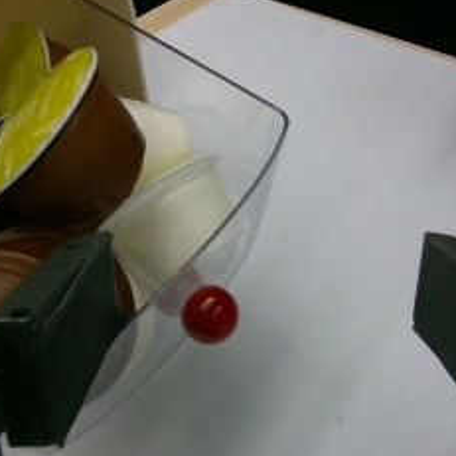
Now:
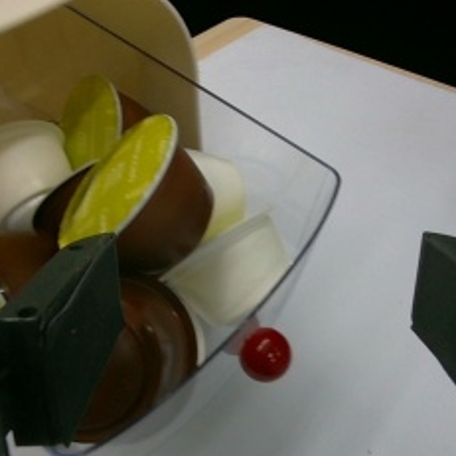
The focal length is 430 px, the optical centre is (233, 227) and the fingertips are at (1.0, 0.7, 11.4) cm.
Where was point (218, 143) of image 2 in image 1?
[165, 94]
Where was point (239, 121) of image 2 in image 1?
[181, 64]
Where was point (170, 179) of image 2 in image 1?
[85, 116]
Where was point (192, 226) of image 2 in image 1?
[119, 171]
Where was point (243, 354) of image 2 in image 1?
[185, 315]
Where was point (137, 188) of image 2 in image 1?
[46, 124]
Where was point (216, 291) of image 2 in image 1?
[154, 247]
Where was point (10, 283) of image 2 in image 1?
out of view
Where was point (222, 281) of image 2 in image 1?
[160, 236]
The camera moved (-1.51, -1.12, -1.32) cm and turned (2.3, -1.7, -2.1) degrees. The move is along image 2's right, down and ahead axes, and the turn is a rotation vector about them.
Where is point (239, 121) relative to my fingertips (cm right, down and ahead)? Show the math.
Same point in image 1: (181, 64)
Lens distortion: small
With the camera's turn undone = (181, 64) rotated by (-2.3, 1.7, 2.1) degrees = (200, 82)
Parallax in x = 200 - 239 = -39 px
Pixels from centre = 200 - 233 = -33 px
Depth = (focal length * move right - pixels from centre * move ahead) / parallax = (430 * (-1.51) - (-33) * (-1.32)) / (-39) = (-649.3 - 43.56) / (-39) = -692.86 / (-39) = 17.8 cm
Right of the camera = (x - centre x) * depth / focal length = (239 - 233) * 17.8 / 430 = 0.2 cm
Down from the camera = (y - centre y) * depth / focal length = (121 - 227) * 17.8 / 430 = -4.4 cm
Offset = (right, down, depth) - fingertips = (0.2, -4.4, 17.8) - (1.0, 0.7, 11.4) = (-0.8, -5.1, 6.4) cm
Would the fingertips close on that exact spot? no
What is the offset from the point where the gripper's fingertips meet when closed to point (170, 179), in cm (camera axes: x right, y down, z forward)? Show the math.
Same point in image 1: (85, 116)
Lens distortion: small
With the camera's turn undone = (85, 116) rotated by (-2.3, 1.7, 2.1) degrees = (104, 130)
Parallax in x = 104 - 170 = -66 px
Pixels from centre = 104 - 233 = -129 px
Depth = (focal length * move right - pixels from centre * move ahead) / parallax = (430 * (-1.51) - (-129) * (-1.32)) / (-66) = (-649.3 - 170.28) / (-66) = -819.58 / (-66) = 12.4 cm
Right of the camera = (x - centre x) * depth / focal length = (170 - 233) * 12.4 / 430 = -1.8 cm
Down from the camera = (y - centre y) * depth / focal length = (179 - 227) * 12.4 / 430 = -1.4 cm
Offset = (right, down, depth) - fingertips = (-1.8, -1.4, 12.4) - (1.0, 0.7, 11.4) = (-2.8, -2.1, 1.0) cm
Would the fingertips close on that exact spot? no
